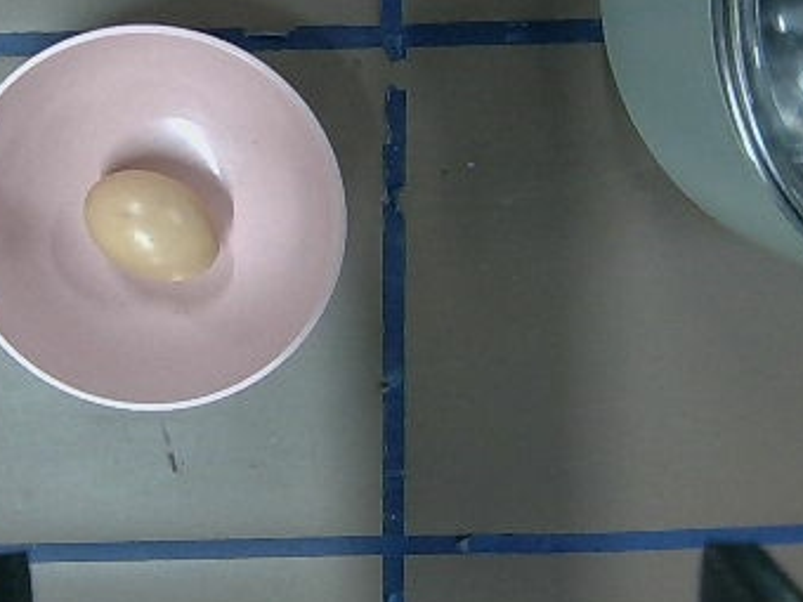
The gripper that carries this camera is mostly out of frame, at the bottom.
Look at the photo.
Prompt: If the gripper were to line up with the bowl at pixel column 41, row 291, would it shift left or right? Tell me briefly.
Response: Hmm, left.

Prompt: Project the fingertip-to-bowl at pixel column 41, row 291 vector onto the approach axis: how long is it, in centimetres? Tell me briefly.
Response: Looks like 28.8 centimetres.

